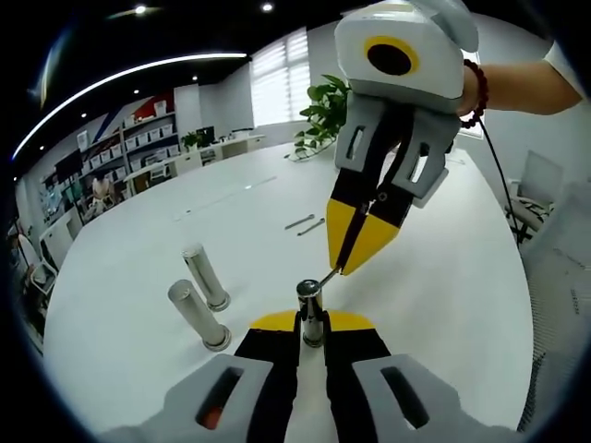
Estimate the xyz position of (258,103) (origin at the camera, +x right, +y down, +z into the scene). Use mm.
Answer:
(-1088, -2610, 3504)

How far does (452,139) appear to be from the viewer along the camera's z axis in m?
0.086

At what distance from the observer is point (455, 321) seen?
12.0 centimetres

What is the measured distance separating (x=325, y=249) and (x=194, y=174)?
0.771 metres

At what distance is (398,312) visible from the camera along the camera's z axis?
0.144 m

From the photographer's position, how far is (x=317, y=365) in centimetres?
11.3

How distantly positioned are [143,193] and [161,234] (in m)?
0.594

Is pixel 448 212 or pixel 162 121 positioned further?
pixel 162 121

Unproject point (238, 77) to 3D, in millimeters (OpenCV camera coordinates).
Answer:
(-1707, -3593, 3522)

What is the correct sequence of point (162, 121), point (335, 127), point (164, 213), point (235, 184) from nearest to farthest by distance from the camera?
point (164, 213) → point (235, 184) → point (335, 127) → point (162, 121)

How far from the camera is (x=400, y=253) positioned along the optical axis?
0.212 meters

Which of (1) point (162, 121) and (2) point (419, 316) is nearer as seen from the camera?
(2) point (419, 316)

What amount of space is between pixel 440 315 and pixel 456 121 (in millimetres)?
155

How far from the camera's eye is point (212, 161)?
3.905 meters

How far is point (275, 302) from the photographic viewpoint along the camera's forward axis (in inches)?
6.61

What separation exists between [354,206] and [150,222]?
17.76 inches

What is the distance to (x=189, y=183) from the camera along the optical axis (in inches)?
23.84
